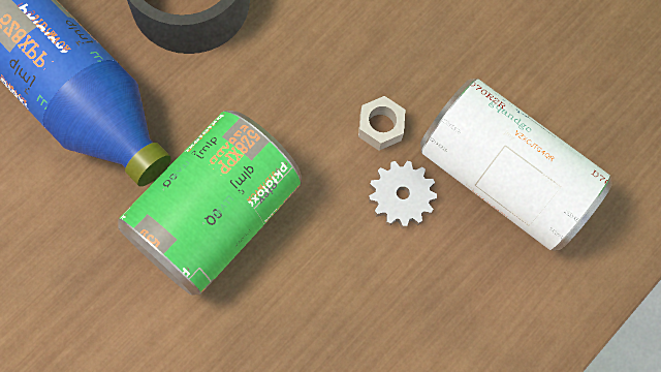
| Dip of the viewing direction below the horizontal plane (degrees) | 73 |
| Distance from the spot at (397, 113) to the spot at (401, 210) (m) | 0.072 |
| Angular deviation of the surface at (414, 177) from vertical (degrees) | 90 |
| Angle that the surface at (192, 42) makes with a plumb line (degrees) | 0 |
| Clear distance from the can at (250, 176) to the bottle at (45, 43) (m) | 0.007 |
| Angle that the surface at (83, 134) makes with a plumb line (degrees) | 37 |
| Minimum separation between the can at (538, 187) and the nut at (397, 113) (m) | 0.015 |
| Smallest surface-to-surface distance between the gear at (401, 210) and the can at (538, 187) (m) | 0.009 |
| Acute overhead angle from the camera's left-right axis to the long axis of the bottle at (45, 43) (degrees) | 46 |
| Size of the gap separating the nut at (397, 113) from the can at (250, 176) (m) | 0.060 |
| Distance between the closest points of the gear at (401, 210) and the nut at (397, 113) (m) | 0.014 |
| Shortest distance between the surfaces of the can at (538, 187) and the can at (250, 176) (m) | 0.088 |
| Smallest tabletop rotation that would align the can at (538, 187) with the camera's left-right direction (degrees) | 39 |
